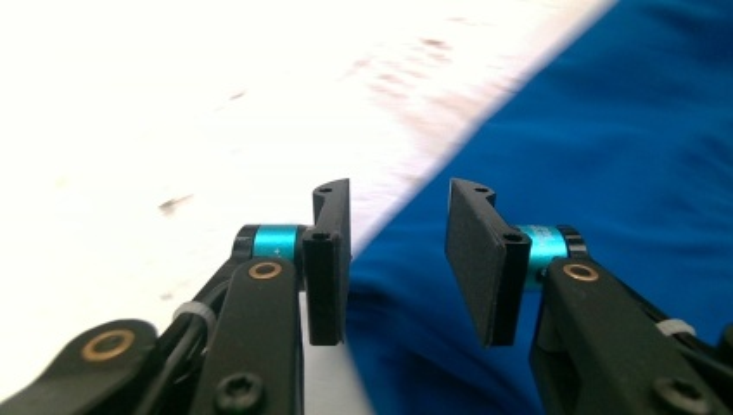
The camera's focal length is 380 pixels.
From this vantage point, how far off is the blue cloth located at x=605, y=147?
It's roughly 18.9 centimetres from the lens.
Looking at this photo, what's the depth of point x=284, y=51?
Its depth is about 23.5 centimetres.
Is point x=70, y=241 nearer the camera than point x=45, y=353, or is it the reverse?
Closer: point x=45, y=353
Quick one: depth of point x=56, y=308?
Somewhere near 14.6 centimetres.
does the camera sit more than 7 centimetres from point x=398, y=303
True or false?
True.
how far is it point x=398, y=303 to the blue cloth located at x=605, y=147
It comes to 13.9 centimetres.
Looking at this photo, what's the depth of point x=137, y=255?
I'd estimate 15.9 centimetres.
camera to point x=669, y=287 distance pls
Roughly 15.0 centimetres from the viewpoint.
